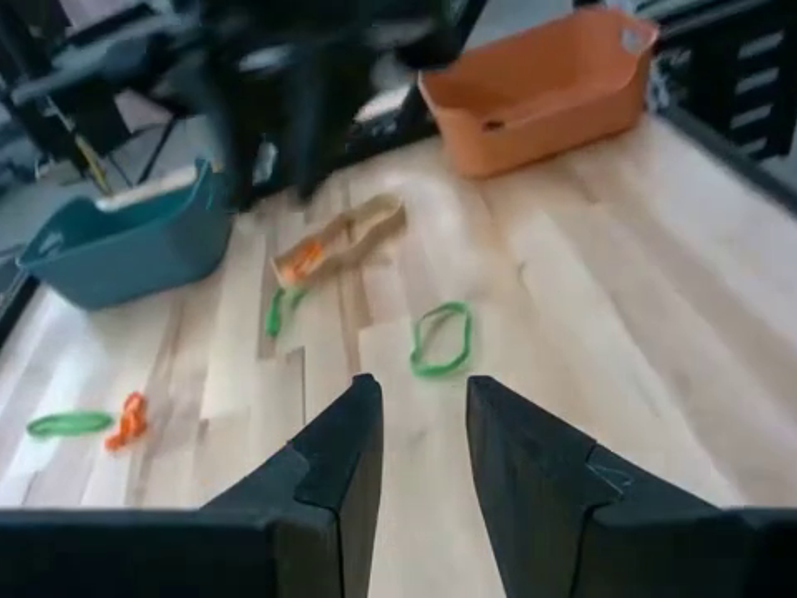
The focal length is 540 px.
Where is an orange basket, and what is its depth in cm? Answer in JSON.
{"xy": [540, 92], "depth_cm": 59.3}
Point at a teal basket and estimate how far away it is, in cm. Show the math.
Position in the image: (108, 256)
Edges: (30, 273), (226, 211)
Size in the image = sqrt((226 - 30)^2 + (273 - 211)^2) = 206 px
True size ≈ 20.1 cm
Distance from the camera = focal length * true size / size in the image = 540 * 20.1 / 206 = 52.7 cm
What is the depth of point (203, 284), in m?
0.547
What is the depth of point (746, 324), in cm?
31.9
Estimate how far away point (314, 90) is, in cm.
25.1
